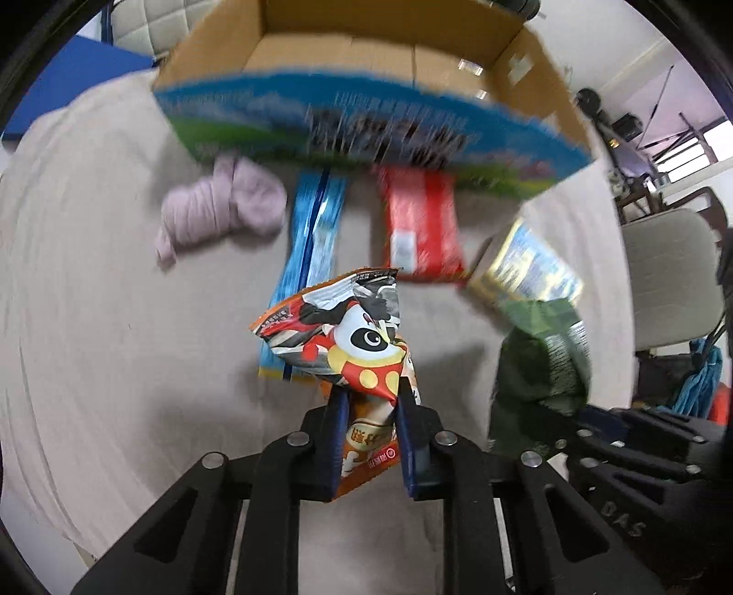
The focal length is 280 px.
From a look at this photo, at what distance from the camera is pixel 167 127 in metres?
0.210

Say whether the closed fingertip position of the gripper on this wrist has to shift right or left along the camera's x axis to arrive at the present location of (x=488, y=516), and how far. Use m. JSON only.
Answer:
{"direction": "right", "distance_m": 0.031}

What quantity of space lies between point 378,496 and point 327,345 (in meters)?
0.207

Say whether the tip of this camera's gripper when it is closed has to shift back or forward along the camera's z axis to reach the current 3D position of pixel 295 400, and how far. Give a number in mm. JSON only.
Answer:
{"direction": "forward", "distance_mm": 97}

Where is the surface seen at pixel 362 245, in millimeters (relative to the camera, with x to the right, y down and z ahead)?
(-7, -59, 246)

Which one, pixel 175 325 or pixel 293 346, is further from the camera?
pixel 175 325

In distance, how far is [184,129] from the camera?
155 millimetres

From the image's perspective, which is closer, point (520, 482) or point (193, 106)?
point (520, 482)

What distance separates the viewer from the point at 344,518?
223mm

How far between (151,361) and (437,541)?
0.361 m

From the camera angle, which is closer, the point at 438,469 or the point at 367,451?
the point at 438,469

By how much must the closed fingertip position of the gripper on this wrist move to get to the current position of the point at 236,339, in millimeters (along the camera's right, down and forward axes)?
(-116, -10, 91)

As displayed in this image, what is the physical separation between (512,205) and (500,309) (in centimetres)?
13.4

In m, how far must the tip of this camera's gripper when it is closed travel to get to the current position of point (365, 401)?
0.016

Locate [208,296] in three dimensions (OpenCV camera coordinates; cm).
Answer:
(-14.4, -1.3, 21.9)

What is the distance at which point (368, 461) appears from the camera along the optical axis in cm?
11.1

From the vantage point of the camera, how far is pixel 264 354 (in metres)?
0.220

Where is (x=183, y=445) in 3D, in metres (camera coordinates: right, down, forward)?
(-0.176, 0.126, 0.198)

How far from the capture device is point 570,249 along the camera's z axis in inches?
12.28

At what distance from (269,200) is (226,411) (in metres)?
0.188

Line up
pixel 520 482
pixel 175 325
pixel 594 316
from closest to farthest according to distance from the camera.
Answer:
pixel 520 482 < pixel 175 325 < pixel 594 316

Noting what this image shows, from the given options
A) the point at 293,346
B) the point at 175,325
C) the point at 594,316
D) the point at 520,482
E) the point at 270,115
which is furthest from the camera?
the point at 594,316

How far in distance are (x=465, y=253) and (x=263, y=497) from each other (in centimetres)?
26.7

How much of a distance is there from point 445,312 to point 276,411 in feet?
0.593

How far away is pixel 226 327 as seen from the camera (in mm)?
220

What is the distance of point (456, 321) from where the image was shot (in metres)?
0.264

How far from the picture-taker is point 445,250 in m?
0.244
